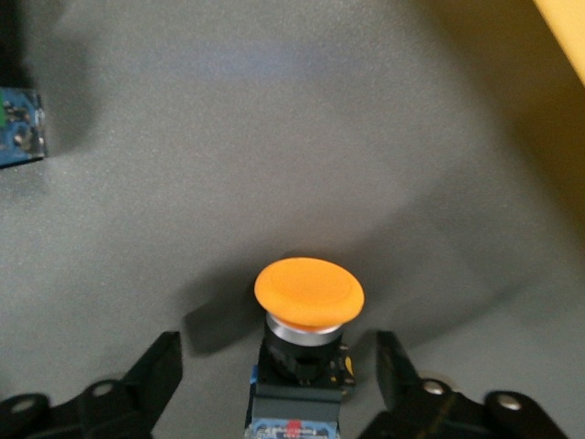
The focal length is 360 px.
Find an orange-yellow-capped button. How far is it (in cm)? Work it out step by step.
Position in the image: (309, 293)
Endpoints: (255, 294), (363, 294)
Span in pixels = 363 − 255 = 108 px
Real span ≈ 3.7 cm
Depth = focal length × real span ÷ span in pixels = 360 × 3.7 ÷ 108 = 12.3 cm
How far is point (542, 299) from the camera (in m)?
0.154
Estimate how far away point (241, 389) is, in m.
0.161
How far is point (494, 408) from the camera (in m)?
0.095
